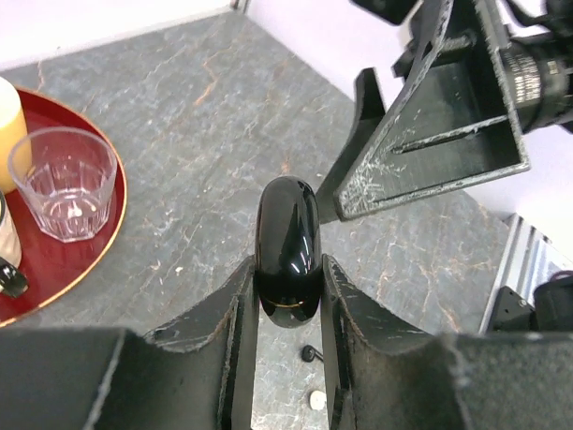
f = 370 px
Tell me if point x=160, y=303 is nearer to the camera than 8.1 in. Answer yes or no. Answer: No
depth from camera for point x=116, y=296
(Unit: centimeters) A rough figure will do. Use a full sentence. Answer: Relative to the camera, point x=116, y=296 sits at a depth of 37 cm.
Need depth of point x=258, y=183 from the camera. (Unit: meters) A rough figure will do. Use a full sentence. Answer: The z-distance from the camera to point x=258, y=183 is 0.52 m.
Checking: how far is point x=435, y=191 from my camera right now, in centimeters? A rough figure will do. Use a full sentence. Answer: Point x=435, y=191 has a depth from the camera of 16 cm.
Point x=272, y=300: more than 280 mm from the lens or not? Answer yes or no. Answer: No
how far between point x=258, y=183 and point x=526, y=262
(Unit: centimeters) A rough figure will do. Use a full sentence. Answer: Going straight from point x=258, y=183 to point x=526, y=262 covers 50 cm.
